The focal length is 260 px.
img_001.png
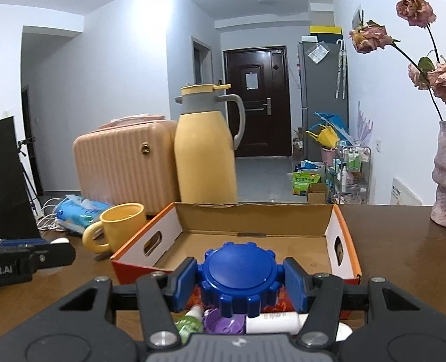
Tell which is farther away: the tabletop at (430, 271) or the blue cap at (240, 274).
The tabletop
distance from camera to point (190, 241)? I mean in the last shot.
0.503 m
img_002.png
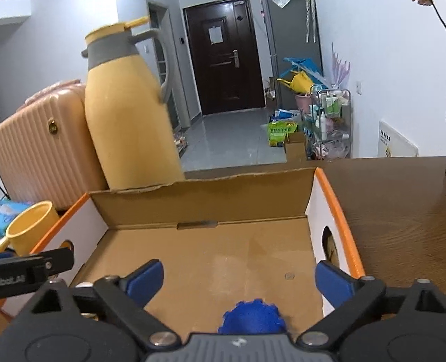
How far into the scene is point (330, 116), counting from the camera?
1.668 m
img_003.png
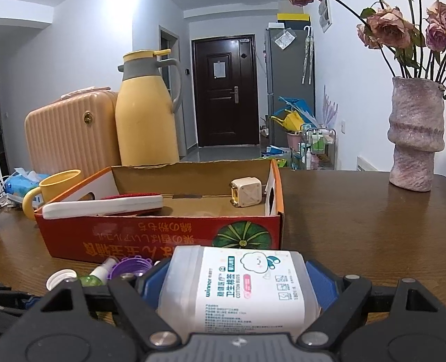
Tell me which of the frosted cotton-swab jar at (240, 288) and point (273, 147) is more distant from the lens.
Point (273, 147)
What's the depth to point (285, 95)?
2.815 m
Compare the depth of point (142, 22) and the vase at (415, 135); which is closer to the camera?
The vase at (415, 135)
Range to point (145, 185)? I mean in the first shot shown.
0.604 m
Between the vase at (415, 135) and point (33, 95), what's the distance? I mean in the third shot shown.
4.129 m
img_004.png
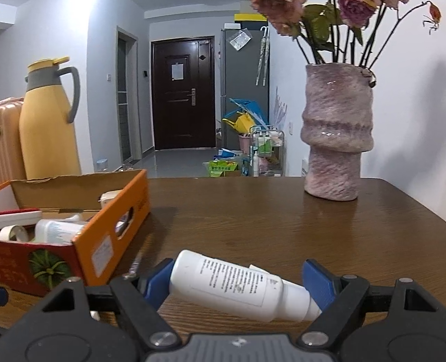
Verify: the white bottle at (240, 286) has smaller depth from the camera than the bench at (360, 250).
Yep
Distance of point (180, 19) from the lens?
4.000 m
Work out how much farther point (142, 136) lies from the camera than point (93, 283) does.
3.906 m
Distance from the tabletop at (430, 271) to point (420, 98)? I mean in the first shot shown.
1.009 m
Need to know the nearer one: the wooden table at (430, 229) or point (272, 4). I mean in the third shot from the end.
The wooden table at (430, 229)
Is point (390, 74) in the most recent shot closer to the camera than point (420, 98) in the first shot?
Yep
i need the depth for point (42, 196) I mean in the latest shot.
0.406 m
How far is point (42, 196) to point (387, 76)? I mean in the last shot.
0.810 m
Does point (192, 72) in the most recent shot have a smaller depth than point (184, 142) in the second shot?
Nope
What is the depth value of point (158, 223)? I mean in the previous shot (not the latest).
0.252 m
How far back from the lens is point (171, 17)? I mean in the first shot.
2.636 m
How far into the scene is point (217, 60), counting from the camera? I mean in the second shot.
4.150 m
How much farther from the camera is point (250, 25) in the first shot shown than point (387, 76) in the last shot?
3.580 m
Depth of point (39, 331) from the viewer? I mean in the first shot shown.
0.046 m
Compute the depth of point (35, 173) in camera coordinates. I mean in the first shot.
3.643 m
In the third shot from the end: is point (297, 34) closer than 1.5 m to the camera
Nope
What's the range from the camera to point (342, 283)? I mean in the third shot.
0.090 m
